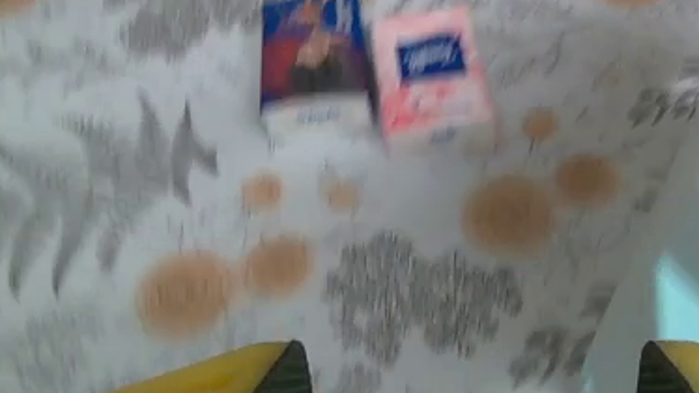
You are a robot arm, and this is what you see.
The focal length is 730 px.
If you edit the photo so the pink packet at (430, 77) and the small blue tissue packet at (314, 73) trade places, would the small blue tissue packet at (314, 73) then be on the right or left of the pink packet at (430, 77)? right
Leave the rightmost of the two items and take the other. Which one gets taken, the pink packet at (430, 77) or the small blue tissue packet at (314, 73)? the small blue tissue packet
